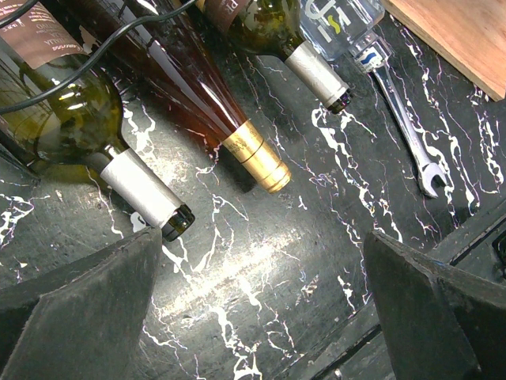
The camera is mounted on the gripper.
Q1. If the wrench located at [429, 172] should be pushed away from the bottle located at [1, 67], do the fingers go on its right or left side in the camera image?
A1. left

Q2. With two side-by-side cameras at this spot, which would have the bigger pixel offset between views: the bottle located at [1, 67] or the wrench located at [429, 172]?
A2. the bottle

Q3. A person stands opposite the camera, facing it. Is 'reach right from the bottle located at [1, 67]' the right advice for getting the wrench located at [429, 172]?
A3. no

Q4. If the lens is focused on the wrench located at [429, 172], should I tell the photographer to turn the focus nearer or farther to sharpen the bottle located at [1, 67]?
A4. nearer

